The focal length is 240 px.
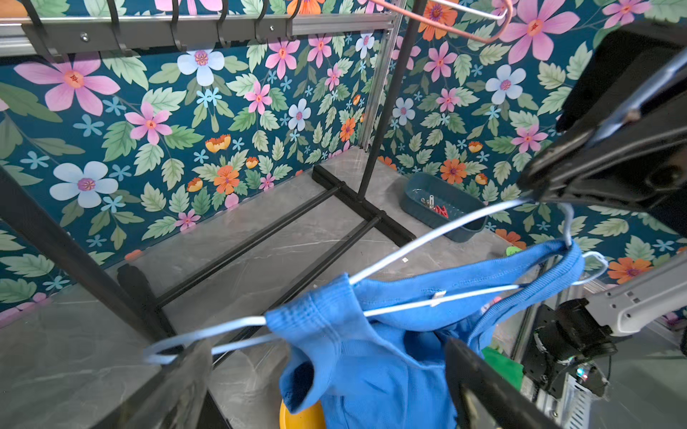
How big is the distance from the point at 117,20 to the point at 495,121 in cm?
86.8

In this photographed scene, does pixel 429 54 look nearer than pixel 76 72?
No

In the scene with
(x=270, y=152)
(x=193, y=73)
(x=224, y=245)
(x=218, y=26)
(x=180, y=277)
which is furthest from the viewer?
(x=270, y=152)

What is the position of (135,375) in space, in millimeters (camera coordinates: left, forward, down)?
(324, 395, 248)

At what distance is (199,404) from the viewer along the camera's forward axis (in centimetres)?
8.5

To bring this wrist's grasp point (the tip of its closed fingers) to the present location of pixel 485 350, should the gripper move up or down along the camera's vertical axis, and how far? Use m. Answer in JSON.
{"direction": "down", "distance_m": 0.168}

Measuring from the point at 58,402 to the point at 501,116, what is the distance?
1.106 m

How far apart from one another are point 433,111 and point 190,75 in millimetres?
729

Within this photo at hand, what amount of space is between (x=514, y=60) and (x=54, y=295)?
115.6 cm

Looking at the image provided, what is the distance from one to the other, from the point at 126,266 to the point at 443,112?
95.5cm

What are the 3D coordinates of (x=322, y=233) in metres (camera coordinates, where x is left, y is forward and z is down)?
(0.026, 0.661, 0.046)

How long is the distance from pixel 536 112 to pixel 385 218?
1.564 ft

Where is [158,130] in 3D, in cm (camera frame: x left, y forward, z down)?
(33.5, 46.3, -15.5)

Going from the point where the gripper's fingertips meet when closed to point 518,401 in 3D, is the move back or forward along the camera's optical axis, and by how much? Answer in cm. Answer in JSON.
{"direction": "back", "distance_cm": 3.1}

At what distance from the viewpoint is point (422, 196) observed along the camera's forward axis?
840 millimetres

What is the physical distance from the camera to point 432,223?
2.389 feet

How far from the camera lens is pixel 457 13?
2.215 feet

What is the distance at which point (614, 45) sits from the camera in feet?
0.458

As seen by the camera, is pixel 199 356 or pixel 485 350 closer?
pixel 199 356

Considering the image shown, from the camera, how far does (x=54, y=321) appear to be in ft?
1.416

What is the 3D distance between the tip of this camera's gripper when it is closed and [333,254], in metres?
0.506

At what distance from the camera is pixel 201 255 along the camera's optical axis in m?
0.570

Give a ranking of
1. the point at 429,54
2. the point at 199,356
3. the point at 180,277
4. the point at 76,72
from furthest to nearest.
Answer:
the point at 429,54 → the point at 180,277 → the point at 76,72 → the point at 199,356

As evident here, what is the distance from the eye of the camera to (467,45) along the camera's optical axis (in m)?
0.686

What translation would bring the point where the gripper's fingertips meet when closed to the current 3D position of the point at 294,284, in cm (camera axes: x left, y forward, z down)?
(8.6, 45.2, 9.5)

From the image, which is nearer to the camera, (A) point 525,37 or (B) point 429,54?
(A) point 525,37

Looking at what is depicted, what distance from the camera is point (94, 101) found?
0.378 metres
